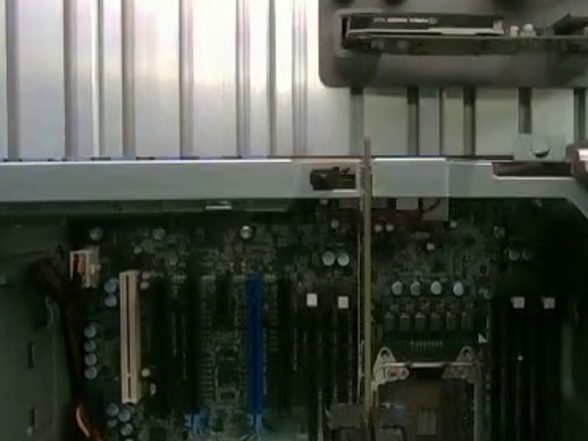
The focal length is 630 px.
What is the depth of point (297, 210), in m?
0.42
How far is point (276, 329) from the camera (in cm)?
42.1
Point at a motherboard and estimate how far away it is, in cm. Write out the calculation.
Pixel: (221, 335)
Edges: (83, 366), (560, 324)
Size in the image = √((560 − 83)² + (366 − 324)²) = 479 px
Actual size ≈ 32.2 cm
Distance from the camera = focal length × actual size / size in the image = 630 × 32.2 / 479 = 42.4 cm
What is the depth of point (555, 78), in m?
0.44
